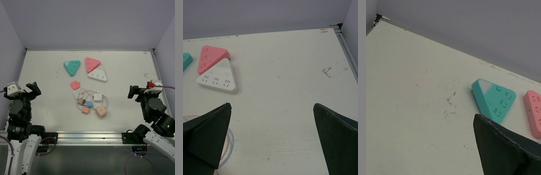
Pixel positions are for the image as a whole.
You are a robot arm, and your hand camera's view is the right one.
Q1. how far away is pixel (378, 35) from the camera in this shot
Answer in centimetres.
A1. 61.3 centimetres.

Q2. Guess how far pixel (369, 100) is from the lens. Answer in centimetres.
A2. 45.8 centimetres.

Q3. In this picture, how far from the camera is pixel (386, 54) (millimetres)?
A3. 574 millimetres.

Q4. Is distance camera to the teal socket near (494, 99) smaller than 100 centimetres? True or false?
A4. True.

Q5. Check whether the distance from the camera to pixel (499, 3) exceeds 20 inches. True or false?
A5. True.

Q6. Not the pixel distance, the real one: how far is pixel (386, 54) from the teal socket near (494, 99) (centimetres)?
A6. 32.9 centimetres.

